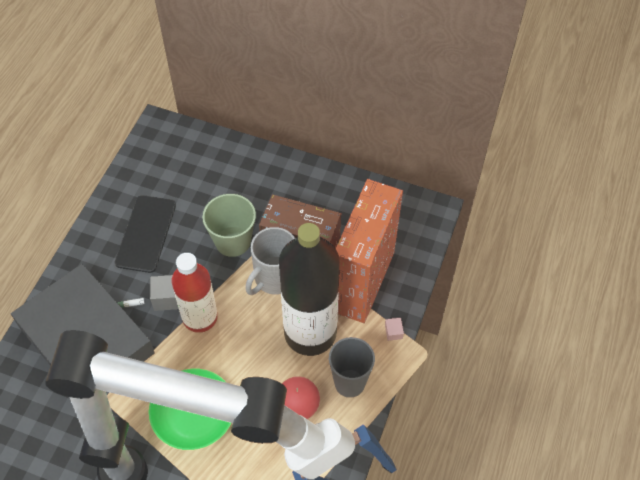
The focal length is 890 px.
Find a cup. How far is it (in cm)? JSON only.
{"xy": [230, 222], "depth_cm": 158.2}
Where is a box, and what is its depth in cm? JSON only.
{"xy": [367, 248], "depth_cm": 134.9}
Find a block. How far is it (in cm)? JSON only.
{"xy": [162, 293], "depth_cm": 147.6}
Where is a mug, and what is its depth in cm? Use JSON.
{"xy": [268, 254], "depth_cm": 154.6}
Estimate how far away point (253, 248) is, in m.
1.477
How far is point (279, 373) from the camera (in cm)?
144.7
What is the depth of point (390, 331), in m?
1.465
